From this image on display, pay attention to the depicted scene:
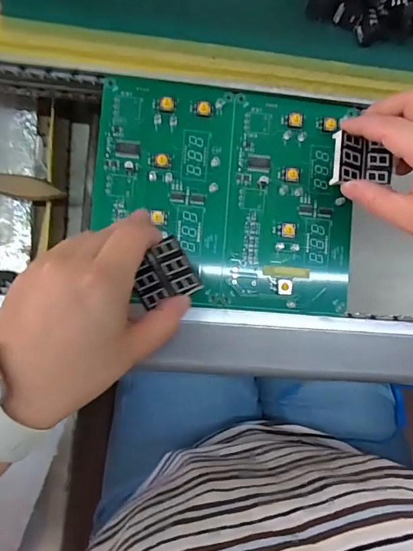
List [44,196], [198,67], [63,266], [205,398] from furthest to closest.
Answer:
[205,398] > [44,196] > [198,67] > [63,266]

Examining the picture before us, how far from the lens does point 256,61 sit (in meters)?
0.320

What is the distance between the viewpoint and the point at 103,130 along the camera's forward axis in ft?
1.051

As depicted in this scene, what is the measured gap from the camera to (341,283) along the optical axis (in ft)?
1.092

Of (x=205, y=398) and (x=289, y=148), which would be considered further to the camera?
(x=205, y=398)

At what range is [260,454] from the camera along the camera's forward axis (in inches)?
13.42

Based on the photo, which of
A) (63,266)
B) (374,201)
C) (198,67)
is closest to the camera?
(63,266)

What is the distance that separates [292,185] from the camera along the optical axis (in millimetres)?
332

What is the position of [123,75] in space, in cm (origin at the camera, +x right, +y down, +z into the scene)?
(-6.3, -15.2, 32.0)

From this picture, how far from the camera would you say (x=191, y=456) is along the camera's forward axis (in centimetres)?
34.8

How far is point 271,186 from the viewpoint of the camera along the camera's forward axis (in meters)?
0.330

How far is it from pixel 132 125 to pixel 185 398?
11.31 inches

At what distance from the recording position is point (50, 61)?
0.314 metres

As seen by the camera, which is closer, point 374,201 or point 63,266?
point 63,266

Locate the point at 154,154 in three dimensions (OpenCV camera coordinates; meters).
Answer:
(-0.040, -0.093, 0.322)

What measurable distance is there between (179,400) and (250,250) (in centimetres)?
21.3

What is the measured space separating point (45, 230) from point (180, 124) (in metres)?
0.159

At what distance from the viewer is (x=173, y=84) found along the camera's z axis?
323 mm

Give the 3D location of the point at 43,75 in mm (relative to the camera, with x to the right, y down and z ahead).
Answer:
(-125, -153, 320)

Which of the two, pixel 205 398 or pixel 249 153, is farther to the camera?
pixel 205 398

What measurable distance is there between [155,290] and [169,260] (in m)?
0.021

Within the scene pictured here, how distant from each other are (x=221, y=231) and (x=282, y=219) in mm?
50

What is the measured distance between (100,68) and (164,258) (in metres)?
0.164
